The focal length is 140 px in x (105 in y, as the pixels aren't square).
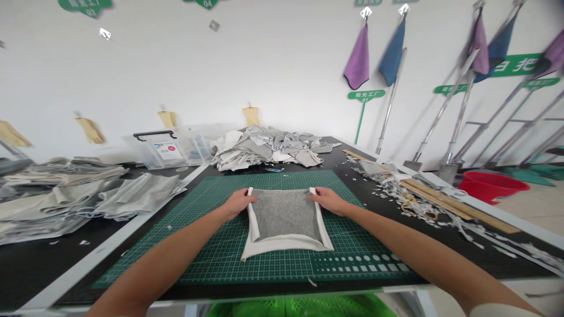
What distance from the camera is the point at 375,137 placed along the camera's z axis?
54.26 inches

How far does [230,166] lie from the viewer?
28.06 inches

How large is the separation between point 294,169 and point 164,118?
140.2cm

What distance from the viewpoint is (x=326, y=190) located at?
388mm

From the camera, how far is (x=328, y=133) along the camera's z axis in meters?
1.359

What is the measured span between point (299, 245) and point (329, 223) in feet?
0.356

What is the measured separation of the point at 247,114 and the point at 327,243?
1239 millimetres

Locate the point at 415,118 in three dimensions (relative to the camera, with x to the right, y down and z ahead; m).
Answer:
(1.303, -0.498, 1.287)

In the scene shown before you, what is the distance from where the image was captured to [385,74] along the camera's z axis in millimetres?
1026

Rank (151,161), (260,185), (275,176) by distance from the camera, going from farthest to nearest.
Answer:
(151,161) → (275,176) → (260,185)

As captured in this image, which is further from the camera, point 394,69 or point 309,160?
point 394,69

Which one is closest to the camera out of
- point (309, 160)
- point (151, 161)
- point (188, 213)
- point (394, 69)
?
point (188, 213)

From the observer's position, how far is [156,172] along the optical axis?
890 millimetres

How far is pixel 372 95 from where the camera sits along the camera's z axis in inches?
46.46

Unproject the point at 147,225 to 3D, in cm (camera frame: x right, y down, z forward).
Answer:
(-39.7, 27.3, 40.6)

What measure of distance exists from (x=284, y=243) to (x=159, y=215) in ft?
1.411

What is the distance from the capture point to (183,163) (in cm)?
94.7

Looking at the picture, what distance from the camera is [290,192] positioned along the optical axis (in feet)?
1.387

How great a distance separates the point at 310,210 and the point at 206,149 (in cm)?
81.0

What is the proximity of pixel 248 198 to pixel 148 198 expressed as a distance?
1.321 ft

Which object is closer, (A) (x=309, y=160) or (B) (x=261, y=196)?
(B) (x=261, y=196)

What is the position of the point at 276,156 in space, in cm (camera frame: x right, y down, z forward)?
(-1.6, -1.0, 79.1)

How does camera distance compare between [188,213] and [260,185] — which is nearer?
[188,213]
